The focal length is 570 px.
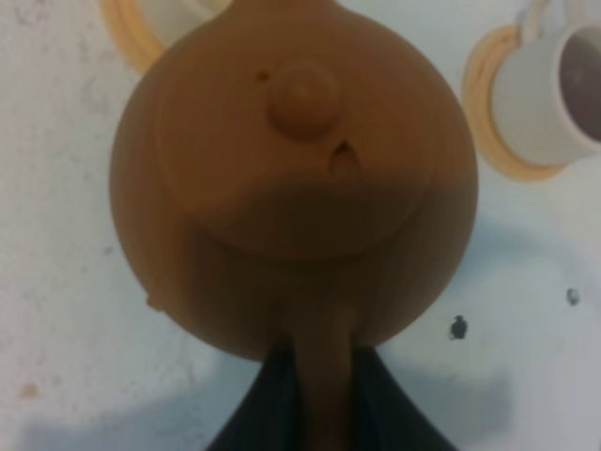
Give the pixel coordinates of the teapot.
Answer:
(291, 178)

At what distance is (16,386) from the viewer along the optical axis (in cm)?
17.5

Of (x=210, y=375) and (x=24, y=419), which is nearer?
(x=24, y=419)

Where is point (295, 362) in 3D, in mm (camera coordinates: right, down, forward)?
(-1, 25, 104)

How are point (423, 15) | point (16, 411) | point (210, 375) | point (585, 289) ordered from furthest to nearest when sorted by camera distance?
point (585, 289)
point (423, 15)
point (210, 375)
point (16, 411)

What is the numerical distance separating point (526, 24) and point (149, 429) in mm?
239

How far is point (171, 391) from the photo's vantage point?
0.195m

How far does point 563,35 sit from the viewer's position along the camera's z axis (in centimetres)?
22.8

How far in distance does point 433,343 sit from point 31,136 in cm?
17.1

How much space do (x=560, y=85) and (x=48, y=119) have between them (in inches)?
7.33

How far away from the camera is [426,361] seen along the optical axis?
0.788 ft

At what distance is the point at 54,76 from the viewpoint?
0.184 meters

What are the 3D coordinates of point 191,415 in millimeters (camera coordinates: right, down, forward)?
(-38, 65, 197)

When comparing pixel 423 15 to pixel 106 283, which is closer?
pixel 106 283

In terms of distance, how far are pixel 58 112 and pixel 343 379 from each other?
0.134m

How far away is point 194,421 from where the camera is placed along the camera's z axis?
19.8 cm

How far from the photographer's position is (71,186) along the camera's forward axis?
0.185 m

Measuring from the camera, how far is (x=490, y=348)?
25.5cm
